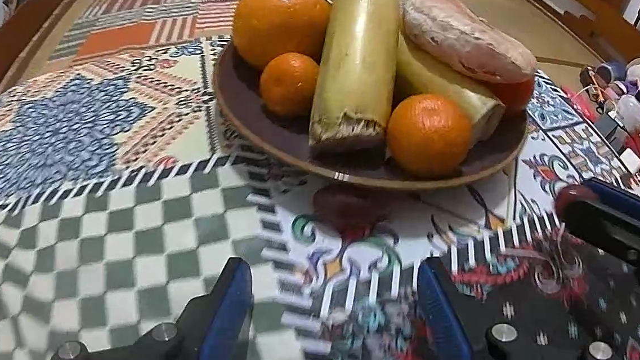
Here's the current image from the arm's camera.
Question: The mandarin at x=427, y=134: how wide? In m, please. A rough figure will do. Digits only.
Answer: 0.04

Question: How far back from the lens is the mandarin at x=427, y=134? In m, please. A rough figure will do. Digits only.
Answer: 0.14

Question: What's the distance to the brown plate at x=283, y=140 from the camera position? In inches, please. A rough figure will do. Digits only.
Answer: 6

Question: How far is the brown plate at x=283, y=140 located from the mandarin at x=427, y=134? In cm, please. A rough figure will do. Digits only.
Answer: 7

